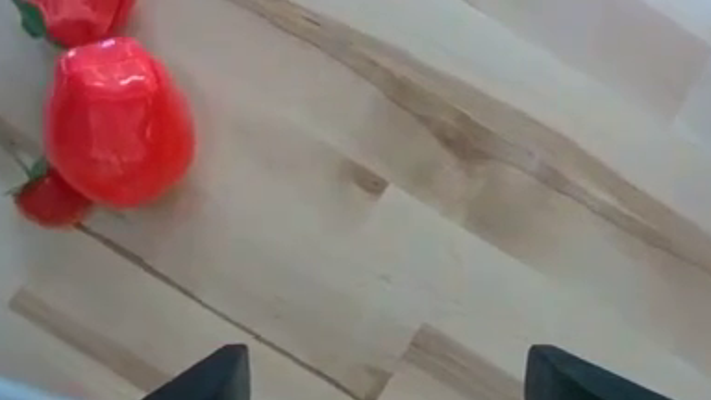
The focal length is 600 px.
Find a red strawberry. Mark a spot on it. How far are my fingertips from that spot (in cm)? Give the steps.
Where the fingertips would meet: pixel (406, 371), depth ≈ 10.9 cm
Red strawberry: pixel (47, 199), depth ≈ 24.1 cm
Ahead = object depth − fingertip depth = 24.1 − 10.9 = 13.2 cm
Right of the fingertips ≈ -13.1 cm
Down from the fingertips ≈ -4.6 cm
Straight-line distance = √(ahead² + right² + down²) = √(13.2² + (-13.1)² + (-4.6)²) = 19.2 cm
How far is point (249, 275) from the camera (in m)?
0.260
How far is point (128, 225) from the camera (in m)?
0.259
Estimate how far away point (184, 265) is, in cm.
25.9
